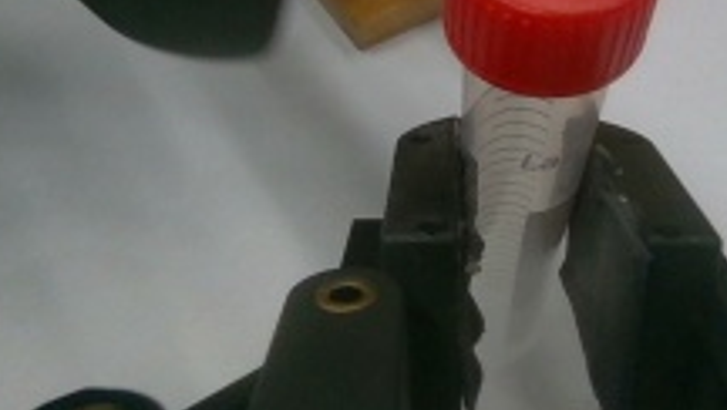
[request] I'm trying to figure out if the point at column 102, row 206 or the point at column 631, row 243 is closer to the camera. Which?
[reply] point at column 631, row 243
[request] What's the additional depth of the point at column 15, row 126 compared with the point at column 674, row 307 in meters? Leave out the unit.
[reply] 0.203
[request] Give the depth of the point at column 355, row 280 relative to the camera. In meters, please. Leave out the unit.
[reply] 0.074
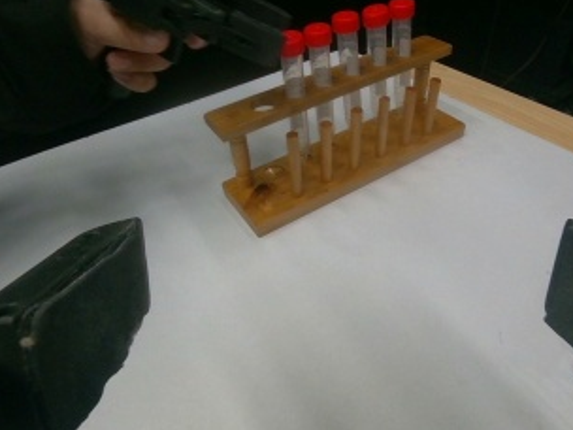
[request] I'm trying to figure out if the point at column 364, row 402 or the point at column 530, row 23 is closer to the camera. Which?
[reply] point at column 364, row 402
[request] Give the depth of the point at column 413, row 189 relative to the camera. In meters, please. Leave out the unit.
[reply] 0.359
